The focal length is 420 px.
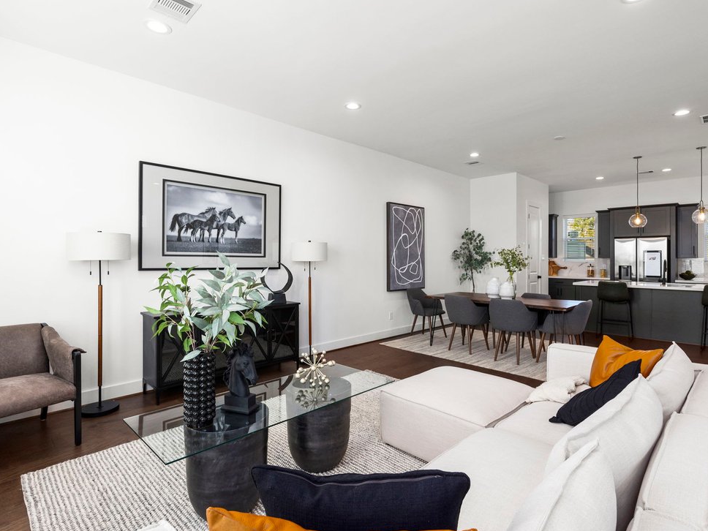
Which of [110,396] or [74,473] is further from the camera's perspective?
[110,396]

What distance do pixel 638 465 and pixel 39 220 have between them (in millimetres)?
3978

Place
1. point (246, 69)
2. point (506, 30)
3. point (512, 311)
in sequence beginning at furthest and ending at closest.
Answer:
point (512, 311) > point (246, 69) > point (506, 30)

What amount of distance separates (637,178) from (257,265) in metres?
7.04

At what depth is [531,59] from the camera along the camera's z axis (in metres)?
3.23

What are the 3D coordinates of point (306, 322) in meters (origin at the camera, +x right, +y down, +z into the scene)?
(-0.57, 0.68, 5.13)

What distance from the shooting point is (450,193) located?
24.3 ft

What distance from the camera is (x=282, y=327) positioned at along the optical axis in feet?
14.8

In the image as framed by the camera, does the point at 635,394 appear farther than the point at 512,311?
No

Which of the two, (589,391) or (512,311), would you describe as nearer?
(589,391)

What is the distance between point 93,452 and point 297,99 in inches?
131

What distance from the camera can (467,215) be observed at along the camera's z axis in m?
7.78

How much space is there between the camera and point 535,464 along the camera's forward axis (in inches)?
60.3

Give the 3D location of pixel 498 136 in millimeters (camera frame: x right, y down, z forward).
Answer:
(1848, -1645, 5250)

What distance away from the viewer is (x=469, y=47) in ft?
10.1

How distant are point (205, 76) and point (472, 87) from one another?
7.84 feet

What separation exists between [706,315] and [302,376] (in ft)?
19.8

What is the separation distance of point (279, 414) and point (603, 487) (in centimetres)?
160

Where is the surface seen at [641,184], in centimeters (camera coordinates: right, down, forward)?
(556, -156, 785)

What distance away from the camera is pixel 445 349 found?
5.49m

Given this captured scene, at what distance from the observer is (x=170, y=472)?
247cm

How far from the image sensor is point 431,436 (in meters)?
2.33

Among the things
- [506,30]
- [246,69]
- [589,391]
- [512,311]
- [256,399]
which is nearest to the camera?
[589,391]
